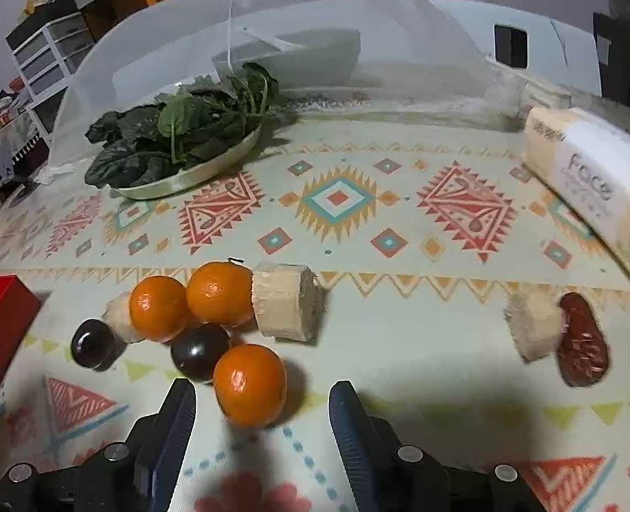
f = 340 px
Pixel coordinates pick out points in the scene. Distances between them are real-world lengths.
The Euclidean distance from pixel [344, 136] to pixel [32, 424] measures 13 inches.
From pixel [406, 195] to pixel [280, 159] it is 5 inches.
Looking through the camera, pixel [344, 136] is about 12 inches away.
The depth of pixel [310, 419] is 5 inches.
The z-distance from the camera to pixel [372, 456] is 3 inches.
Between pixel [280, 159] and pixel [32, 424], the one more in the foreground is pixel [32, 424].
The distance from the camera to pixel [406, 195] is 9 inches.
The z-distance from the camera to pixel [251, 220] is 9 inches.
